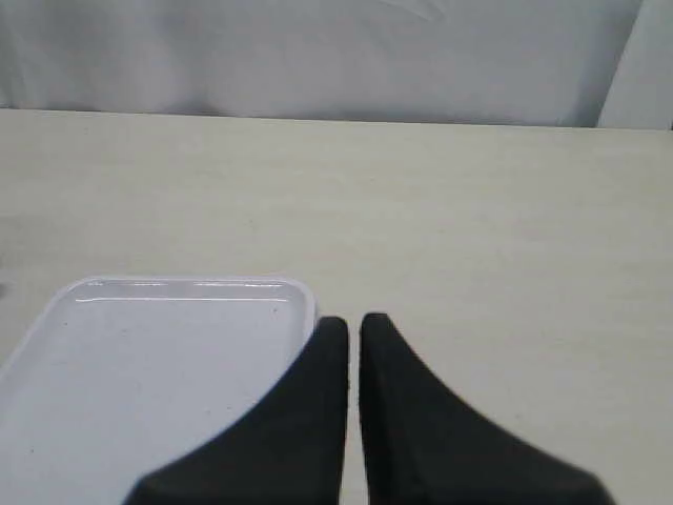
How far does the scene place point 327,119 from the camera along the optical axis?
2.420 feet

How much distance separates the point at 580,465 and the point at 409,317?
0.477 feet

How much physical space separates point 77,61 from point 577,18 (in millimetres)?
644

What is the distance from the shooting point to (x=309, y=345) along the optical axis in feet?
0.323

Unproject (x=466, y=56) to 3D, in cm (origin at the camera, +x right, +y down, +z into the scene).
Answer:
(17.0, -22.8, 67.6)

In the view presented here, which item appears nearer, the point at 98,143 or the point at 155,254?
the point at 155,254

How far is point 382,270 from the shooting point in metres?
0.442

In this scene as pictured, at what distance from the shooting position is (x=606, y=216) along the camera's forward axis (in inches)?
20.41

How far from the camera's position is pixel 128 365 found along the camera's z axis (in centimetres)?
36.0

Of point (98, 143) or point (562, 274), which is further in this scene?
point (98, 143)

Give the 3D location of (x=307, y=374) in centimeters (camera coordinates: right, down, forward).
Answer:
(-0.5, 2.4, 8.7)

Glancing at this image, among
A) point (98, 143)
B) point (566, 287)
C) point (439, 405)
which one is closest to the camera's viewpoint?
point (439, 405)

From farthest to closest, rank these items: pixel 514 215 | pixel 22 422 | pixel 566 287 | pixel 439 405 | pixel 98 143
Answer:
pixel 98 143
pixel 514 215
pixel 566 287
pixel 22 422
pixel 439 405

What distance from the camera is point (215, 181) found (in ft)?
1.858

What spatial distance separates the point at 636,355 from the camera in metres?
0.371

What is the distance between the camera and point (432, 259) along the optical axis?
45.6 cm

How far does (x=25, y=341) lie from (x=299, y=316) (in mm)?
191

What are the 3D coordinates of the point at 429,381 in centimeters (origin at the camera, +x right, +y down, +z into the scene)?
(1.5, 2.4, 8.4)

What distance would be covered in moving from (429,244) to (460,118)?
1.044ft

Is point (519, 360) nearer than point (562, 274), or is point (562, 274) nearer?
point (519, 360)

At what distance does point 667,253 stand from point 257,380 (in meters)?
0.380

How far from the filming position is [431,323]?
39.2 centimetres
